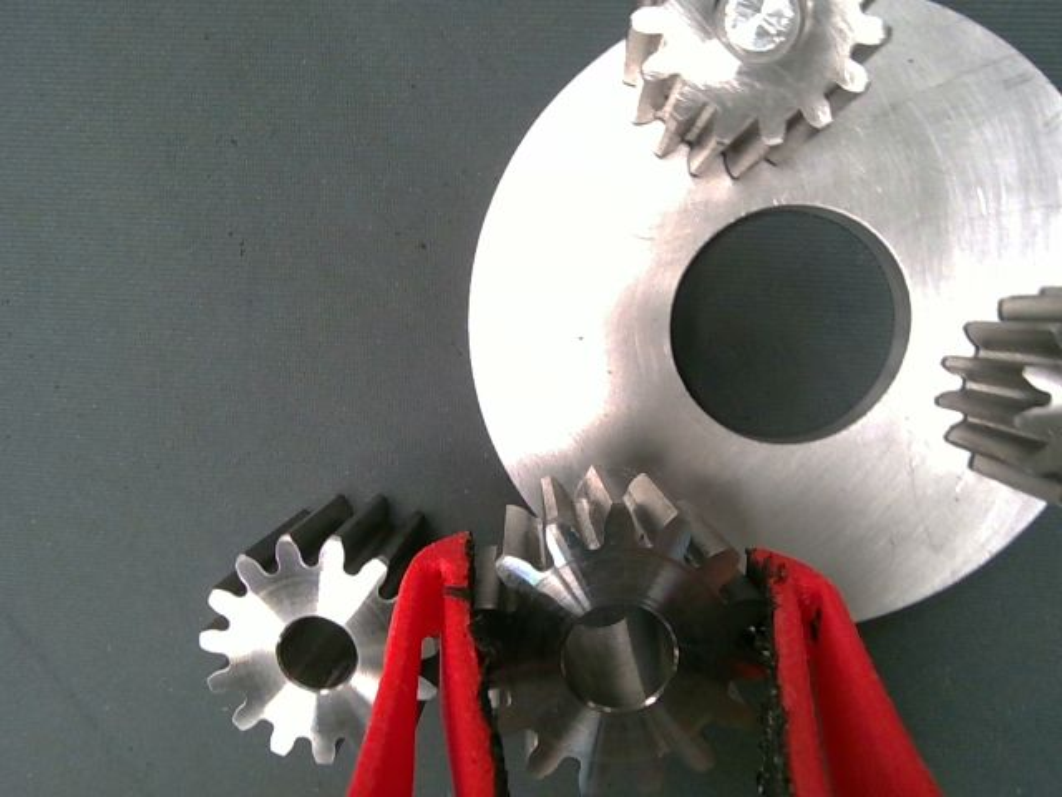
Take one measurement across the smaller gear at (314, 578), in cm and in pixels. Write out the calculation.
True span ≈ 4.9 cm
Opposite edges: (268, 720), (341, 496)
Apparent span = √((341 − 268)² + (720 − 496)²) = 236 px
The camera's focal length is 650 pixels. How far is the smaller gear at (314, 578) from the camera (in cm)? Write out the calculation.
Depth = focal length × true span / apparent span = 650 × 4.9 / 236 = 13.5 cm
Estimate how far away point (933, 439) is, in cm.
13.7
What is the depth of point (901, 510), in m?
0.140
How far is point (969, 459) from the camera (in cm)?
13.6
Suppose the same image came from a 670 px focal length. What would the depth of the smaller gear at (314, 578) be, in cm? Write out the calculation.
Depth = focal length × true span / apparent span = 670 × 4.9 / 236 = 13.9 cm
